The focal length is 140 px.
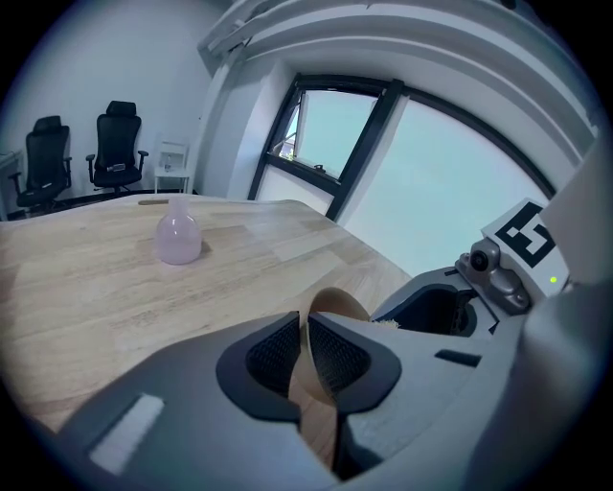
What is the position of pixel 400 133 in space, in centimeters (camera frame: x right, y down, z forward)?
(64.6, -72.4, 72.2)

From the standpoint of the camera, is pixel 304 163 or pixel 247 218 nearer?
pixel 247 218

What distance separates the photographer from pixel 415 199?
0.771 meters

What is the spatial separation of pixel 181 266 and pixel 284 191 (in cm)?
125.1

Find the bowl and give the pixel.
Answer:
[337,307]

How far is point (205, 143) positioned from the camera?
4.582ft

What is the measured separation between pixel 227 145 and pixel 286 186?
781mm

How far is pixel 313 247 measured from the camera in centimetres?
41.4

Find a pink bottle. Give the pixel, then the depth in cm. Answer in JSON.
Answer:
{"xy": [178, 237], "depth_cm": 17.5}

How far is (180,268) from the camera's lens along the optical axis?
0.587 ft

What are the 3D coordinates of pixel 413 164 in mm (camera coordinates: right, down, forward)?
(701, -499, 732)

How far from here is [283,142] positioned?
4.432ft

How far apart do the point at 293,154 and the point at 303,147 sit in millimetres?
161

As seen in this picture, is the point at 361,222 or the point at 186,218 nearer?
the point at 186,218

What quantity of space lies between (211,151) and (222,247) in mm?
1903

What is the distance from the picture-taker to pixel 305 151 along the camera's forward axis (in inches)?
54.46

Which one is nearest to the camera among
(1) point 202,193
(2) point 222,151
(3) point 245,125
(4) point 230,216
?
(4) point 230,216

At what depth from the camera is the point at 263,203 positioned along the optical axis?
56.3cm

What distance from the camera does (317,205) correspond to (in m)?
1.147
